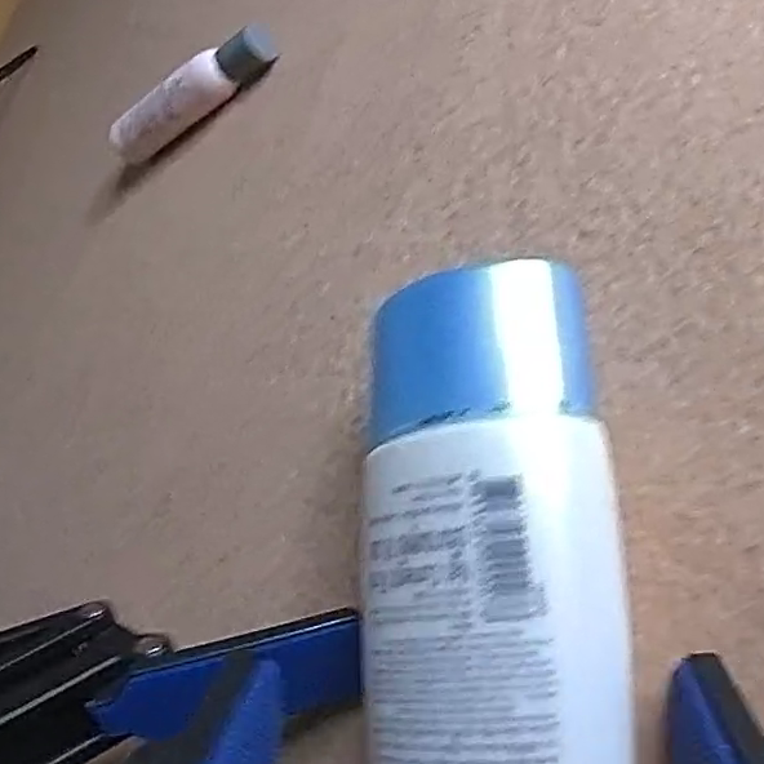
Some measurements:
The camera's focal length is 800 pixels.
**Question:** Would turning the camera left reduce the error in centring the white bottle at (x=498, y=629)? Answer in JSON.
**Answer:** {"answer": "no"}

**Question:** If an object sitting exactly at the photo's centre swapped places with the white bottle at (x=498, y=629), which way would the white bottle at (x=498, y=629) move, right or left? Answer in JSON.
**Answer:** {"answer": "left"}

